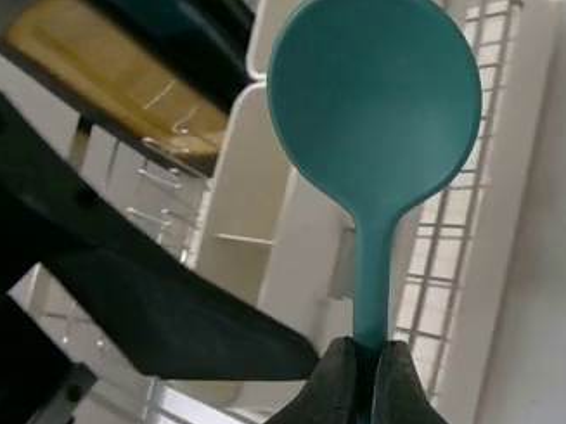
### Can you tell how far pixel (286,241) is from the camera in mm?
253 mm

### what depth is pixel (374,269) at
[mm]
140 mm

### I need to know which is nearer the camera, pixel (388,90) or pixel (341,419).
pixel (341,419)

